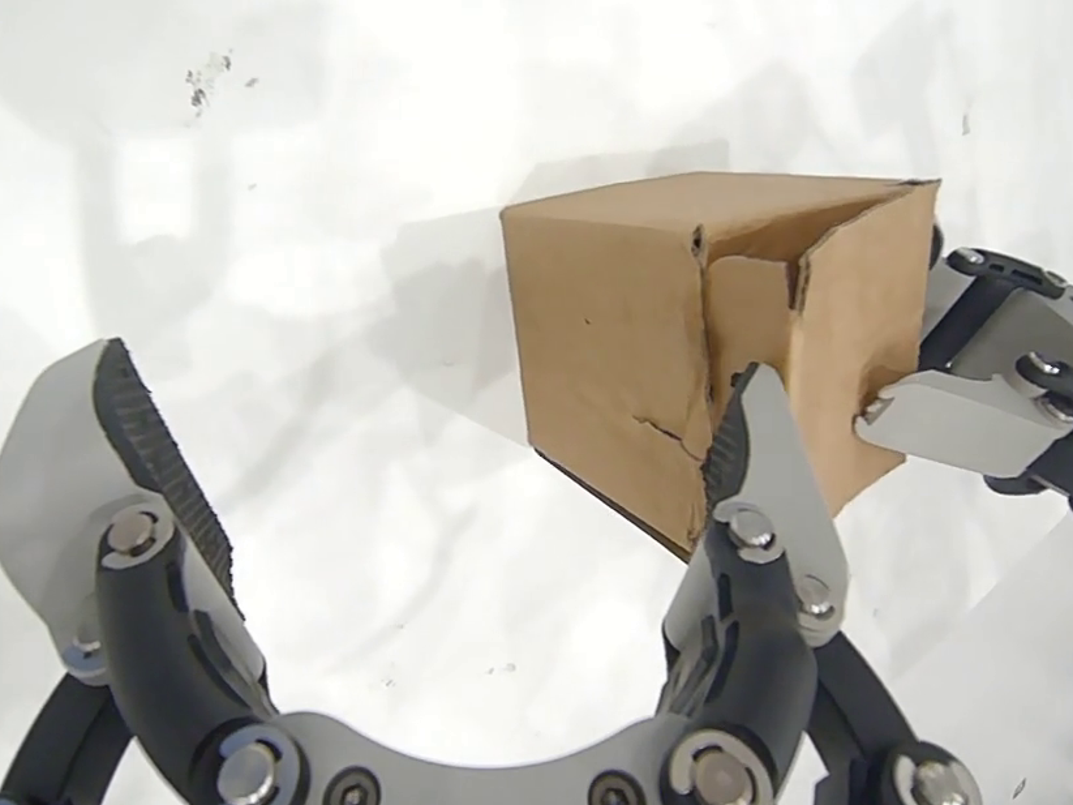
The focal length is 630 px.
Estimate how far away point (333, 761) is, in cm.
6.2
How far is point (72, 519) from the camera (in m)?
0.076
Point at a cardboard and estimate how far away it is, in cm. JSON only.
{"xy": [644, 294], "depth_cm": 14.8}
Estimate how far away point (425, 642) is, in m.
0.220
